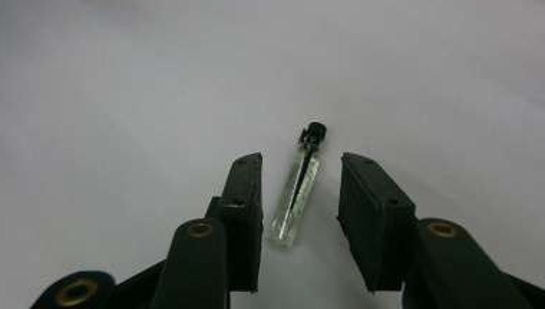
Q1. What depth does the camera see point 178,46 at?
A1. 6.5 inches.

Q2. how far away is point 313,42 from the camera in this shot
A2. 6.3 inches.

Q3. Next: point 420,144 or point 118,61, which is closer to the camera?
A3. Point 420,144.

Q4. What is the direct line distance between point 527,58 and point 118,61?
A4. 7.9 inches.

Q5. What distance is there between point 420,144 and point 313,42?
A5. 2.9 inches.

